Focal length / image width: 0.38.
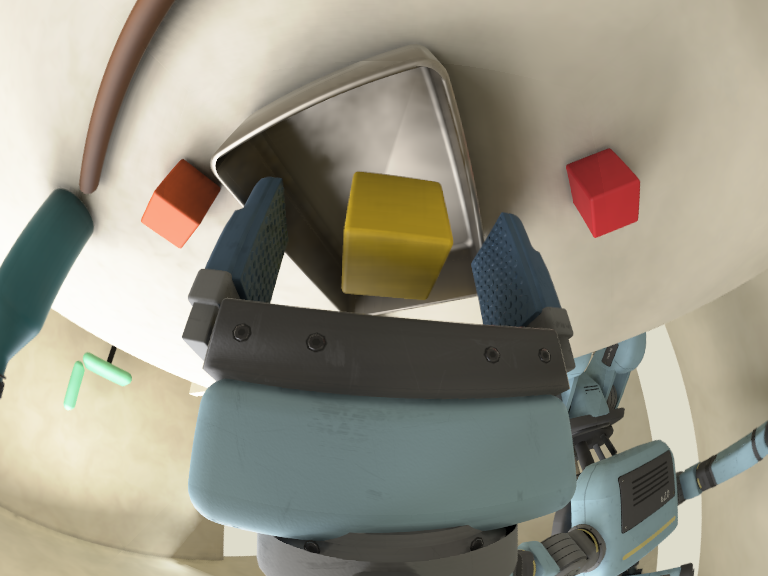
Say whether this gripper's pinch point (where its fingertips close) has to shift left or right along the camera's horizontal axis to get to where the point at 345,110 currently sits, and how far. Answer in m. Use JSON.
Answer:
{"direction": "left", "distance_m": 0.021}

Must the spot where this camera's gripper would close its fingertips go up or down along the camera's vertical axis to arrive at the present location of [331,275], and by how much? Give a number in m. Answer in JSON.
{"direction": "down", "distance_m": 0.021}

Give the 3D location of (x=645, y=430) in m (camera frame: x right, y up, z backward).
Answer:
(2.605, -1.420, -1.787)

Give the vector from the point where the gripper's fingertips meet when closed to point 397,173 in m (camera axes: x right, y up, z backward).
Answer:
(0.005, 0.035, -0.024)

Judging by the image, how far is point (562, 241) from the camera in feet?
0.634

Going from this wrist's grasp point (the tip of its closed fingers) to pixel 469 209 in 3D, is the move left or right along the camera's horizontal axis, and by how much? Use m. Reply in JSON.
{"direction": "right", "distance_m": 0.044}

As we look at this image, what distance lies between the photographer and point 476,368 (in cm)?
6.6

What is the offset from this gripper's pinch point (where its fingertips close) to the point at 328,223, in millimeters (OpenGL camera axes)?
(-39, 13, -55)

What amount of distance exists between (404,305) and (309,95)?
13.7 centimetres

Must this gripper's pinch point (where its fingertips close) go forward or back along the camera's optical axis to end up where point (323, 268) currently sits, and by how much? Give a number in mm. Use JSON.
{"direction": "forward", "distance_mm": 51}

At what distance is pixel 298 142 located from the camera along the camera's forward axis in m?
0.135

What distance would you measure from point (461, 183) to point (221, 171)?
0.124 m

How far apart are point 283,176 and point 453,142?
0.094m

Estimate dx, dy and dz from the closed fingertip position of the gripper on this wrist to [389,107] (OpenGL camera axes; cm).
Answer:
(0.0, 5.7, 0.8)

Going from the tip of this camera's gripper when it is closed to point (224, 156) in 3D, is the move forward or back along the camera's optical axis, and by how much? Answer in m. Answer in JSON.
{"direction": "back", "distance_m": 0.023}

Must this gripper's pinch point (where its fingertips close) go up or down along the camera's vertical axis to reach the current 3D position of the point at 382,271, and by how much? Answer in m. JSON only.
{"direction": "down", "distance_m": 0.023}

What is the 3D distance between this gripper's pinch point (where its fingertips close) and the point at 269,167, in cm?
7.5

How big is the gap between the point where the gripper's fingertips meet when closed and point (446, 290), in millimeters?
74

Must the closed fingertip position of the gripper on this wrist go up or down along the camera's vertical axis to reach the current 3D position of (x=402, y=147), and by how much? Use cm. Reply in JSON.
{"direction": "up", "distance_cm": 4.4}

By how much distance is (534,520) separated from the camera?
2.011 metres
